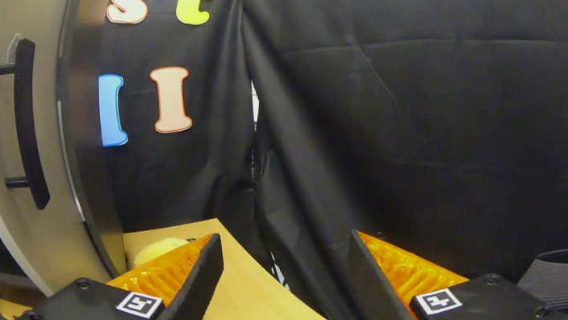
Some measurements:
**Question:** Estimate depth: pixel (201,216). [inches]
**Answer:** about 44.2 inches

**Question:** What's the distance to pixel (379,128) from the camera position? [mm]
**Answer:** about 685 millimeters

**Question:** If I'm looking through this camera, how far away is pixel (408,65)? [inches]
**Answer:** about 22.8 inches

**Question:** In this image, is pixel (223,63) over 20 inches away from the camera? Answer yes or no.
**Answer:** yes

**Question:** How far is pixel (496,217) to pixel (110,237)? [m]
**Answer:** about 0.890 meters

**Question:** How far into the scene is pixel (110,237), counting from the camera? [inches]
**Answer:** about 16.5 inches

